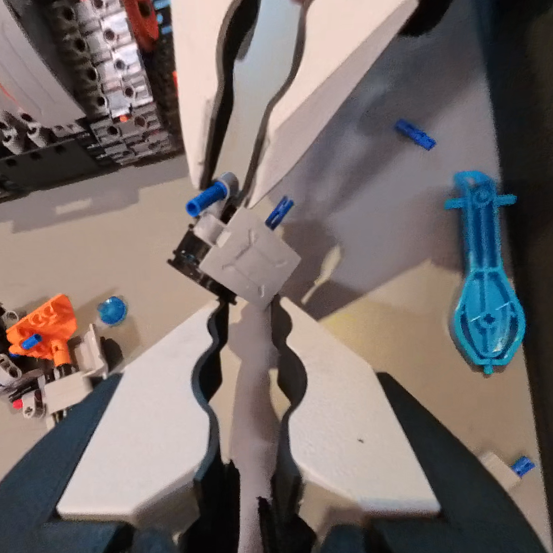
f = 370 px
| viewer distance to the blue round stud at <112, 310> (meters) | 0.20 |
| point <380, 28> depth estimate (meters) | 0.10 |
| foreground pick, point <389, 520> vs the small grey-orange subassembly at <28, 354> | point <389, 520> |
